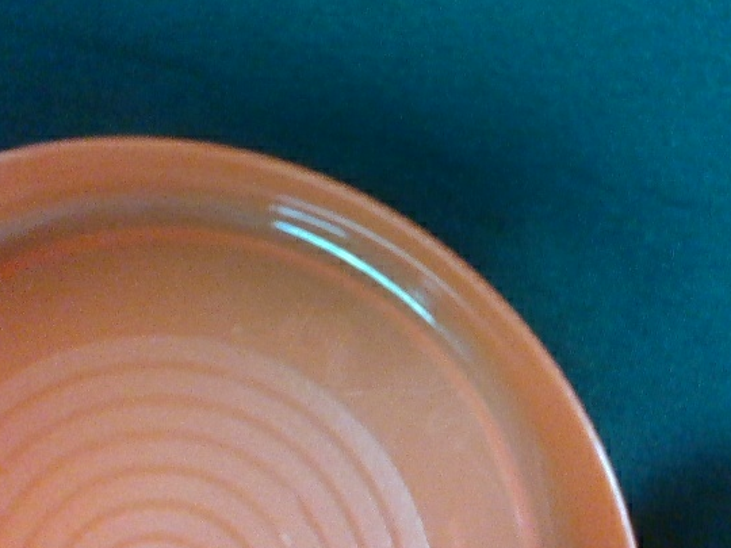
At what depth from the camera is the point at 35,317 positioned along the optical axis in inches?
6.66

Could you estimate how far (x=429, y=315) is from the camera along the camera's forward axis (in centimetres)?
16.2

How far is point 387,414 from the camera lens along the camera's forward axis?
0.168 m

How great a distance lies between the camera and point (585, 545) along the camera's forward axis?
156 millimetres

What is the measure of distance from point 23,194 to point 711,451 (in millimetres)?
145

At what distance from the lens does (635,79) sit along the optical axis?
16.6 cm

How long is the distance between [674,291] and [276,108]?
0.089 m

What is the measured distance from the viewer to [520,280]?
168mm

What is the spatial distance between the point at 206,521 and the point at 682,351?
0.336 ft

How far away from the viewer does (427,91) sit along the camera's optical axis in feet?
0.548

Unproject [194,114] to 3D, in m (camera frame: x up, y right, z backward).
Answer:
(0.033, -0.035, -0.169)

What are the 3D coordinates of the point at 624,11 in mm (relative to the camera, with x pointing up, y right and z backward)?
(53, 52, -165)

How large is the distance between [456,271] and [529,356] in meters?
0.020

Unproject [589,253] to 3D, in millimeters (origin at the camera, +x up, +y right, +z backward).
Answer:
(4, 46, -167)

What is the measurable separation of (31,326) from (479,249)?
9.2cm

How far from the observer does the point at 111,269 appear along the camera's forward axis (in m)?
0.168

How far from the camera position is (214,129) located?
0.169 metres

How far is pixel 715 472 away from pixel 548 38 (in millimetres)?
94
